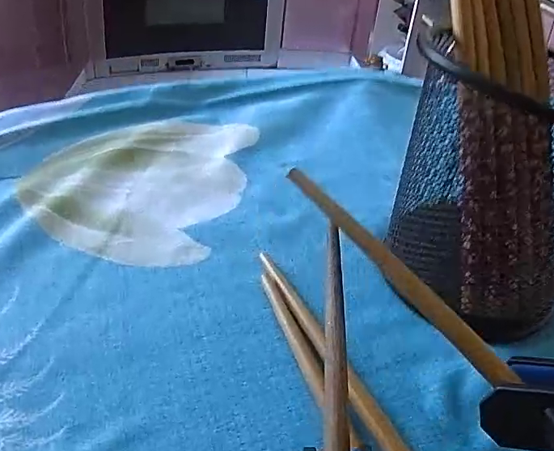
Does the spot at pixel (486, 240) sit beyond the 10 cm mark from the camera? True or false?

True.

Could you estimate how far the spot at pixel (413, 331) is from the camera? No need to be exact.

18 cm.

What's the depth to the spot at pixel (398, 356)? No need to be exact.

17 cm.

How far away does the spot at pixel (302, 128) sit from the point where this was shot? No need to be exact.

30 cm.

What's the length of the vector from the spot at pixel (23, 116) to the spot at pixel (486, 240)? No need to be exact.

28 cm.

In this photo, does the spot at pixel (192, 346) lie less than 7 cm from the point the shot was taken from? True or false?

False.

